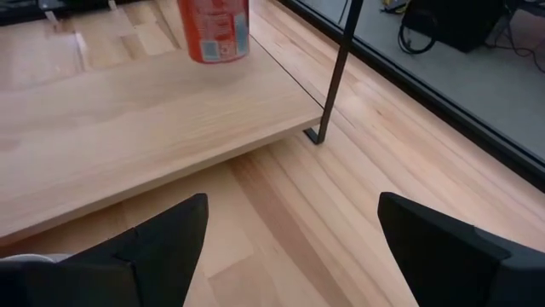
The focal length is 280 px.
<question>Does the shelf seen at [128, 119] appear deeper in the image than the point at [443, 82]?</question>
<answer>No.</answer>
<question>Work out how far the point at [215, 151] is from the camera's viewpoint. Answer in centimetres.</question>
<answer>About 26.5 cm from the camera.</answer>
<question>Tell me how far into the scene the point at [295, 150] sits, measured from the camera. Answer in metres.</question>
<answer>Somewhere near 0.323 m.</answer>
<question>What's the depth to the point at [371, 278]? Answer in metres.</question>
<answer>Estimated at 0.233 m.</answer>
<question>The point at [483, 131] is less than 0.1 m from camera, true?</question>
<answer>No.</answer>
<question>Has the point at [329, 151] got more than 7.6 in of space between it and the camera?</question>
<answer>Yes.</answer>
